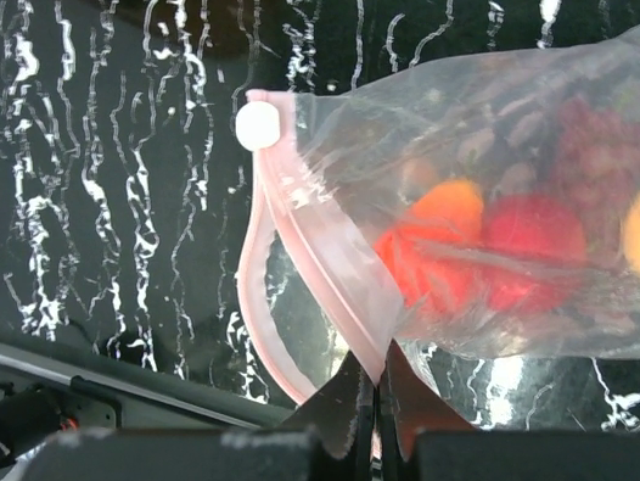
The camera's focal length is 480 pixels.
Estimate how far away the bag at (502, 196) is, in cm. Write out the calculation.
Physical size: about 22.3 cm
Opposite edges: (486, 54), (521, 353)
Size in pixels = sqrt((521 - 486)^2 + (353 - 54)^2) = 301 px
Depth = focal length * physical size / size in pixels = 480 * 22.3 / 301 = 35.6 cm
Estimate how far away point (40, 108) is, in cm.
46.5
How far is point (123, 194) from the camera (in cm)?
45.7
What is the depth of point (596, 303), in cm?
34.6
